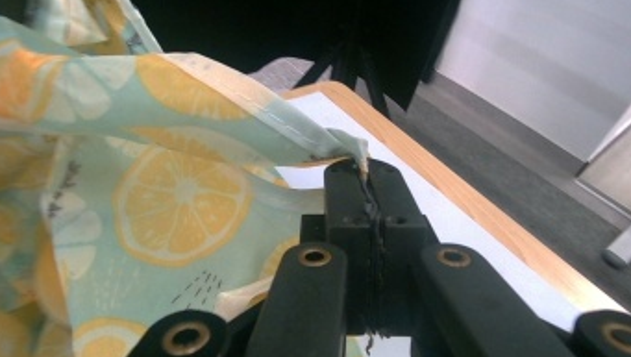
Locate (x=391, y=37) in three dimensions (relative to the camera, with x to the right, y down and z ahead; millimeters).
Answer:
(258, -478, 1348)

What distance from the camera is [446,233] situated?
0.385 metres

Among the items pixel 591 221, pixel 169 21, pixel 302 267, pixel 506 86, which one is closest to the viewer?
pixel 302 267

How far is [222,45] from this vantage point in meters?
1.262

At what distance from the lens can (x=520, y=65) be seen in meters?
1.531

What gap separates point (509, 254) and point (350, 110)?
0.260 m

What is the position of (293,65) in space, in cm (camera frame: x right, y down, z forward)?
(-9.5, -49.0, 173.6)

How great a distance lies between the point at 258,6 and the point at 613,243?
1.357 meters

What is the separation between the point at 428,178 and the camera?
450 mm

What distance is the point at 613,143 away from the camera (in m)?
1.716

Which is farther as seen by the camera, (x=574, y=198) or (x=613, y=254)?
(x=574, y=198)

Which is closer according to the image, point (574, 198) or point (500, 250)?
point (500, 250)

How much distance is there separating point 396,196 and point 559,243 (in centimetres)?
143.0

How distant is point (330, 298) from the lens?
0.203ft

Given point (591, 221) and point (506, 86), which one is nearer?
point (591, 221)

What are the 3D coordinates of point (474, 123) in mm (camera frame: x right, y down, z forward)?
(680, -237, 1693)

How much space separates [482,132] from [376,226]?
5.625 feet

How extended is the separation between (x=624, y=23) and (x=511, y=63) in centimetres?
38.8

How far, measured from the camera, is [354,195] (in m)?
0.094

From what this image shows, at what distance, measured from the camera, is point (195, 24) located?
1.155 meters

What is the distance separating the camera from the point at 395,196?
0.093 metres

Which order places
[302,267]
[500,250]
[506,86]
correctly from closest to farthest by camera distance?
[302,267], [500,250], [506,86]

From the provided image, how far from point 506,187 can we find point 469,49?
630 mm
